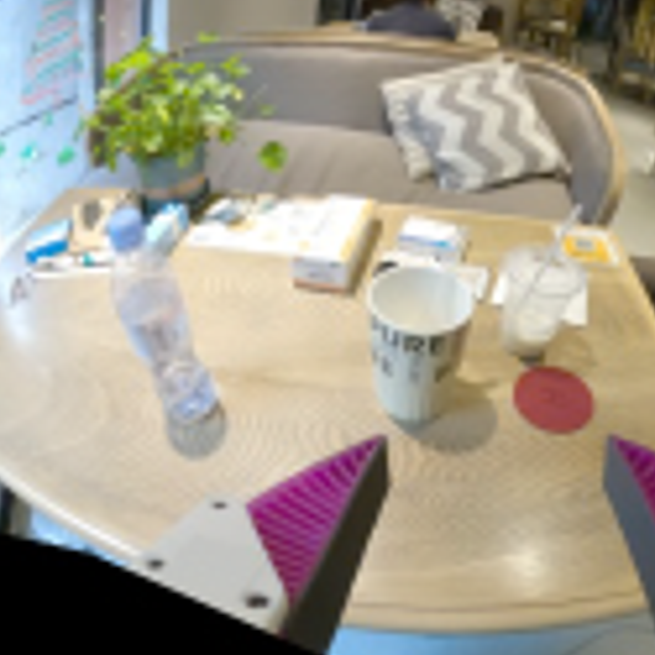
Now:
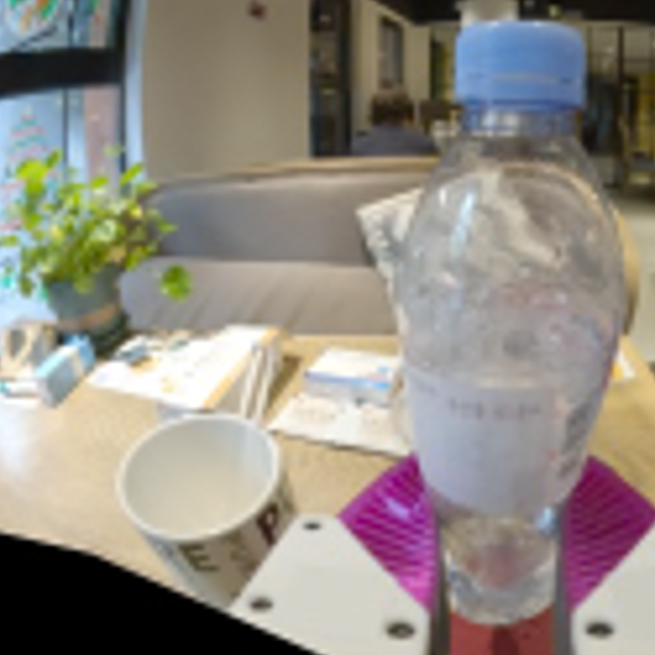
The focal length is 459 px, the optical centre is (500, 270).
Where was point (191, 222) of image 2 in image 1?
hidden
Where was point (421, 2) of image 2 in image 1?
out of view
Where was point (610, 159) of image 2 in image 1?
[603, 51]
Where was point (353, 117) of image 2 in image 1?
out of view
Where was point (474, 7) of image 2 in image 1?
out of view
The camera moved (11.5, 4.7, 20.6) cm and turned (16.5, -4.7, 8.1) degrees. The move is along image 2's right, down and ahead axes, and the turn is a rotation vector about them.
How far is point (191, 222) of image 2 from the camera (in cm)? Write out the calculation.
Match in image 1: hidden, so can't triangulate
Depth by eye ≈ 139.9 cm
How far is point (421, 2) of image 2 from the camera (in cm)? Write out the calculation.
Match in image 1: out of view, so can't triangulate
Depth by eye ≈ 531.8 cm
